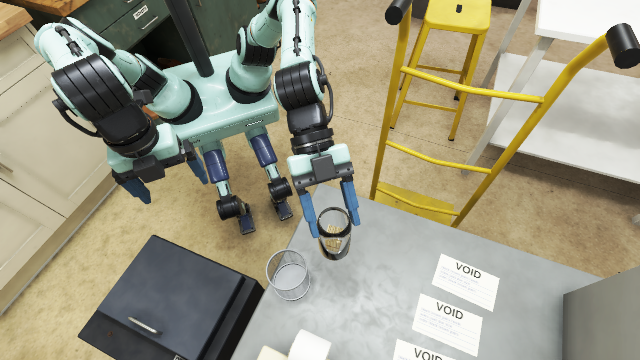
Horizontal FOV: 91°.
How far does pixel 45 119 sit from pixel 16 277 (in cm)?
74.8

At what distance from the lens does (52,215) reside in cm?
141.7

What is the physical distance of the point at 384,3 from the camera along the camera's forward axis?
8.702ft

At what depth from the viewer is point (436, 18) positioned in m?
1.38

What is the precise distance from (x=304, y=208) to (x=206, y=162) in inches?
31.73

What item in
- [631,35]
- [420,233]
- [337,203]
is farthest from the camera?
[337,203]

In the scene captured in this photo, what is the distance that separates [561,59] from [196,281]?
104.31 inches

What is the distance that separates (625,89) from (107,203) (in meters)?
2.80

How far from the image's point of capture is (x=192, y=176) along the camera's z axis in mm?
1772

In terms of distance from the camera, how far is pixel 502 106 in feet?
4.21

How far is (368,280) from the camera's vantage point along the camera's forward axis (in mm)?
692

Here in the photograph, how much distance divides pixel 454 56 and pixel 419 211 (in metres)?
1.31

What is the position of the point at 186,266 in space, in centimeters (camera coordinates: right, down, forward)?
(-35.4, 23.0, 83.1)

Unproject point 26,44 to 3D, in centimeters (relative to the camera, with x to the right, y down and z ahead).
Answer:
(-107.3, -49.5, 114.5)

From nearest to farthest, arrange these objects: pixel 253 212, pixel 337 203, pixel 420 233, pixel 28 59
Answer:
pixel 420 233, pixel 337 203, pixel 28 59, pixel 253 212

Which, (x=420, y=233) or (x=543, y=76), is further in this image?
(x=543, y=76)

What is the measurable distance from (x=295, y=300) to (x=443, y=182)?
1.26 meters

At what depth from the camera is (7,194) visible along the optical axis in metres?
1.23

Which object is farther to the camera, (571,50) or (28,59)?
(571,50)

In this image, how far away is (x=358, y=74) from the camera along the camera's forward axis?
2178 millimetres

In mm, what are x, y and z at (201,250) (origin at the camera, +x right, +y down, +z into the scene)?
(-579, 345, 1531)

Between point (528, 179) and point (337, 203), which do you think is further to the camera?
point (528, 179)

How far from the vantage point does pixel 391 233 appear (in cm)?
75.0
